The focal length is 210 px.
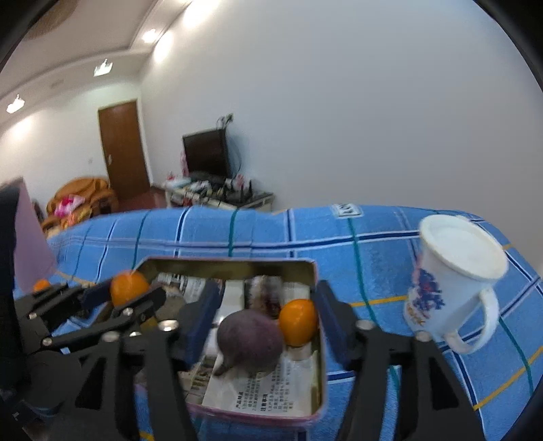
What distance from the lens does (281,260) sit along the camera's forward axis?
0.680 feet

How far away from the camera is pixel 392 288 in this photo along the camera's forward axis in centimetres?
20.2

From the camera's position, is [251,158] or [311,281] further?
[251,158]

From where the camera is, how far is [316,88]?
0.960 metres

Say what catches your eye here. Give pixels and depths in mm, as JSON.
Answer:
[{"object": "dull purple fruit", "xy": [250, 343], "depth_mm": 118}]

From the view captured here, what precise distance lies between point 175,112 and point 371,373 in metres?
2.941

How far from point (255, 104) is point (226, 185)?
0.676 metres

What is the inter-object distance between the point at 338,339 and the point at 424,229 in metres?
0.136

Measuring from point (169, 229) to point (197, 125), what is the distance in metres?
2.117

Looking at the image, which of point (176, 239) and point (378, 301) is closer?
point (378, 301)

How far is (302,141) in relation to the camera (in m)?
1.200

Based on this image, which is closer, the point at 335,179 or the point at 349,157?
the point at 349,157

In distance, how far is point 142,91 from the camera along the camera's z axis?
2.879 meters

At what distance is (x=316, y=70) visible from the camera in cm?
89.6

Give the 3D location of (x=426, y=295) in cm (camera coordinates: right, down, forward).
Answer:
(13.4, 5.2, 12.9)

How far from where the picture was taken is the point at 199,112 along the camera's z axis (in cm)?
184.5

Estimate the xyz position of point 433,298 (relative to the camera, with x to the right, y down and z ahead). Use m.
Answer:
(0.136, 0.053, 0.121)

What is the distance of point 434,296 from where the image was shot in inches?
4.69
